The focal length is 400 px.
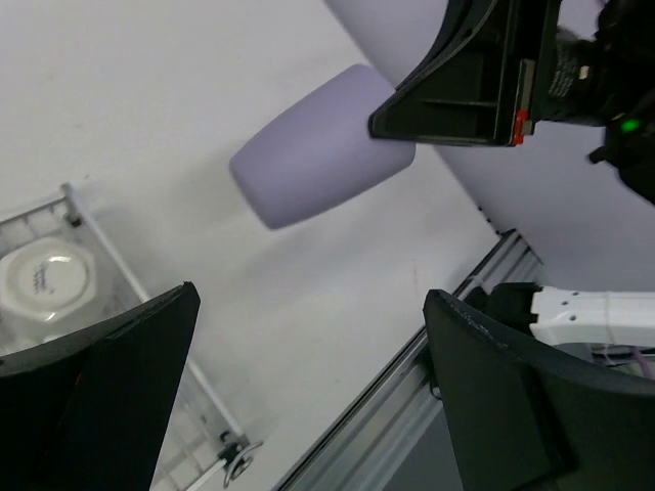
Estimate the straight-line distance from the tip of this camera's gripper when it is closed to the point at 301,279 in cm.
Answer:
40.2

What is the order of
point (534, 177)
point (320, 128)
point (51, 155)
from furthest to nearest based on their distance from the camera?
point (534, 177) > point (51, 155) > point (320, 128)

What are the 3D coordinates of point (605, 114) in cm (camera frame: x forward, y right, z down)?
(27.9, 19.7, -9.4)

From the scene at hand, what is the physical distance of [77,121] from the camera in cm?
48.3

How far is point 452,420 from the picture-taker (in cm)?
11.8

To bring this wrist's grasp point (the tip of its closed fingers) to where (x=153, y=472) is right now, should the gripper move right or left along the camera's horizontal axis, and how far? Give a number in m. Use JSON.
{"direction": "left", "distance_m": 0.044}

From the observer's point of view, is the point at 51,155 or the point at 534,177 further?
the point at 534,177

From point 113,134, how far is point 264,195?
1.197ft

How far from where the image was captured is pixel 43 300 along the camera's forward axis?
0.272 metres

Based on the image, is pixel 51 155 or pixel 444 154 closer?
pixel 51 155

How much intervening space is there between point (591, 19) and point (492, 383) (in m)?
0.677

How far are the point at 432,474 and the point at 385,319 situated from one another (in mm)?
215

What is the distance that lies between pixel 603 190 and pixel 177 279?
0.677 meters

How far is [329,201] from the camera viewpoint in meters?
0.256

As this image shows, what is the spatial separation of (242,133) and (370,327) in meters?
0.339

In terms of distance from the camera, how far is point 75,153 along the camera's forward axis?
0.469 meters

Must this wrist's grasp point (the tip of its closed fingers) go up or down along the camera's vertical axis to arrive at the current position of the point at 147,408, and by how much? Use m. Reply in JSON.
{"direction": "down", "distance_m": 0.027}

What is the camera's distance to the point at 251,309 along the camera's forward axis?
503 mm

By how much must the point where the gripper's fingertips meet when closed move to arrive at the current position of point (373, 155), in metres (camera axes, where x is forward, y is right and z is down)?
(0.099, 0.035, -0.075)

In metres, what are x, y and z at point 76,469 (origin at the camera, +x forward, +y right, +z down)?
(0.080, -0.051, 0.045)

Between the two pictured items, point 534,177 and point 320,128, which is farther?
point 534,177

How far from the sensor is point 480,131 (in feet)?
0.825

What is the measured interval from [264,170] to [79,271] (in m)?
0.163

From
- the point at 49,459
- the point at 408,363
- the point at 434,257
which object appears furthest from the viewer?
the point at 434,257

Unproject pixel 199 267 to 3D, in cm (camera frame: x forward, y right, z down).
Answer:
(49.0, -15.5, 2.4)

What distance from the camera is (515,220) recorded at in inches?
31.24

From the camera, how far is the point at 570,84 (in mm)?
258
